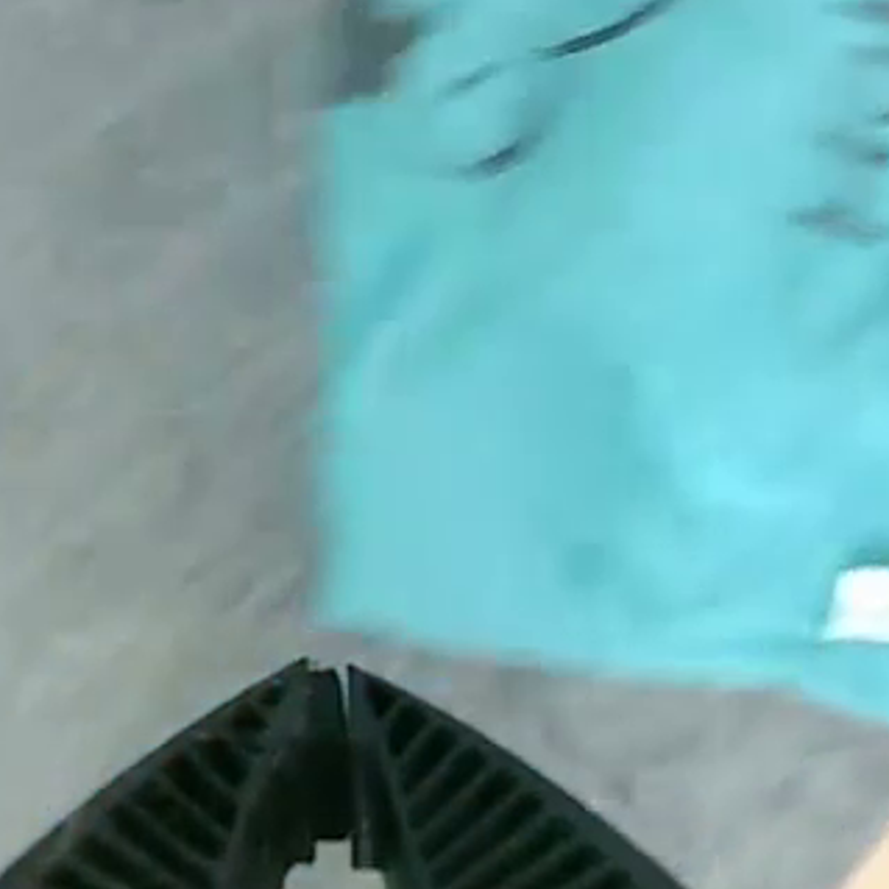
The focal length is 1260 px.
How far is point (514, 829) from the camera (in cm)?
10.7
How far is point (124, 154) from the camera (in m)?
0.230
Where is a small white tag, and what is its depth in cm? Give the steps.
Location: (882, 606)
Edge pixels: (882, 567), (882, 642)
Size in the image = 642 - 567 = 75 px
Real size: about 1.4 cm
Distance from the camera = focal length * real size / size in the image = 1260 * 1.4 / 75 = 23.5 cm
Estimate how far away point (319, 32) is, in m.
0.224
